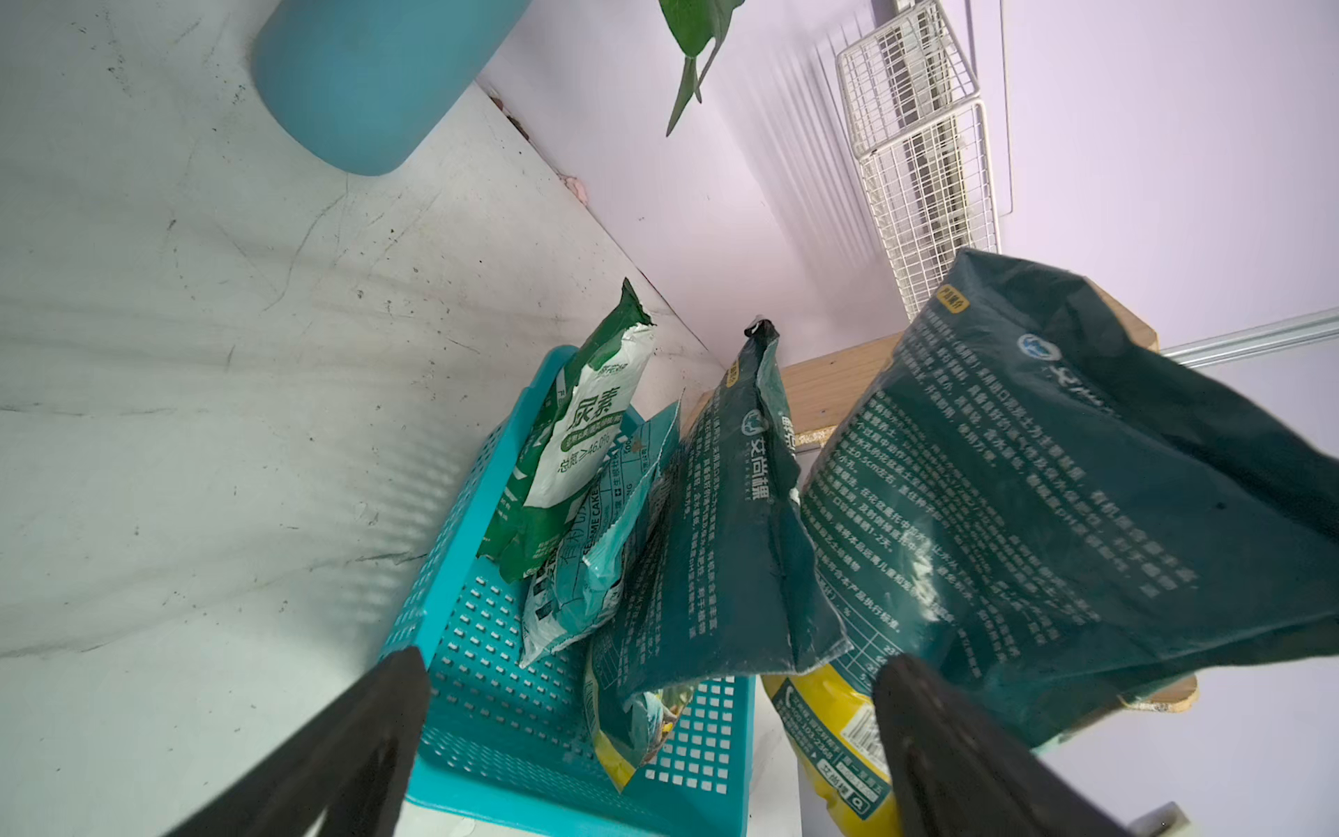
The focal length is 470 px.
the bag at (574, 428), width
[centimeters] 5.2 cm.
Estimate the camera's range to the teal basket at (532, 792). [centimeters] 25.7 cm.
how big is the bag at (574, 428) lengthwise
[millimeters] 209 mm.
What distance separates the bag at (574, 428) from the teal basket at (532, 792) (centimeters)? 18.8 cm.
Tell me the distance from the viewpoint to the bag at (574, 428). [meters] 0.282 m.
